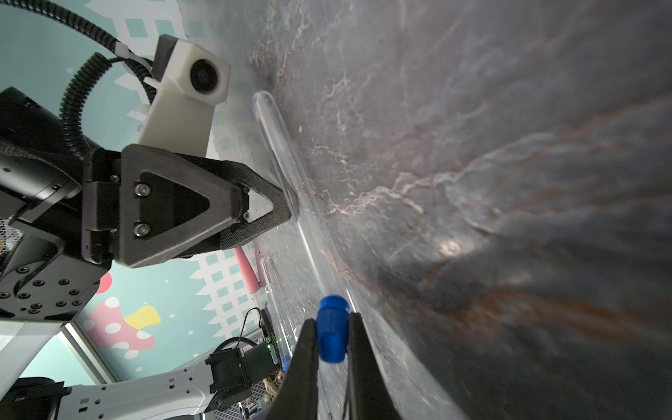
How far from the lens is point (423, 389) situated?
0.288ft

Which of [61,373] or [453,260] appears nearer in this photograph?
[453,260]

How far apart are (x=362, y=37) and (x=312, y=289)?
0.152 metres

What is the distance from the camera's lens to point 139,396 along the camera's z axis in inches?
13.94

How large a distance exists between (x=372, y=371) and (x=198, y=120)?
188 mm

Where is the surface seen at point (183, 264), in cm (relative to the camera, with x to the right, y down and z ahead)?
(-42.0, 16.2, 67.2)

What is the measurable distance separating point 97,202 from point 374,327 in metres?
0.169

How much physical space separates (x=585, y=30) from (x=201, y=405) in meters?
0.554

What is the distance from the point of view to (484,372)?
2.43 inches

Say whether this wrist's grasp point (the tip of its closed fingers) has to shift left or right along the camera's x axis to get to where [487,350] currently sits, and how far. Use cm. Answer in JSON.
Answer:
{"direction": "right", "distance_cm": 3.9}

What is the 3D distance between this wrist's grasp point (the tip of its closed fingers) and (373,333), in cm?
2.5

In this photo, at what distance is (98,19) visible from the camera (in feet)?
1.483

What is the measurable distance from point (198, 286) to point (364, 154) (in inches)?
31.33

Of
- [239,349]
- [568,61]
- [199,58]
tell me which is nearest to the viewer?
[568,61]

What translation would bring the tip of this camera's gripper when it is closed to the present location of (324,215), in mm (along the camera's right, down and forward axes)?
(-4, -45, 27)

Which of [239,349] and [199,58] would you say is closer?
[199,58]

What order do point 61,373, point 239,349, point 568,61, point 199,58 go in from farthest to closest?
point 61,373
point 239,349
point 199,58
point 568,61

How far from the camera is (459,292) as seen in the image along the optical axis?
0.204 feet

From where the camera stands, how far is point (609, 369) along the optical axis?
0.130 ft

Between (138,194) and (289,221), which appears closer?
(138,194)

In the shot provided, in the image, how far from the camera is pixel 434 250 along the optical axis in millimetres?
65

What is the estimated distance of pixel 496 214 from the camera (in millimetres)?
49

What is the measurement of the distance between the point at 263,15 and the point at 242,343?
60.8 centimetres

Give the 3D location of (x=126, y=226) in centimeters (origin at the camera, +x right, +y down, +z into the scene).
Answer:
(-11.7, 1.2, 13.5)

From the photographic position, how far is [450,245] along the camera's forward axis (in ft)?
0.198

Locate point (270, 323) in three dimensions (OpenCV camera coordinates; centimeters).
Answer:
(-14.4, 26.6, 55.8)

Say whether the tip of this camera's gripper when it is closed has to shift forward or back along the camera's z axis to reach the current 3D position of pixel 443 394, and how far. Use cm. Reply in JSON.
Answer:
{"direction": "back", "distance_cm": 1.7}
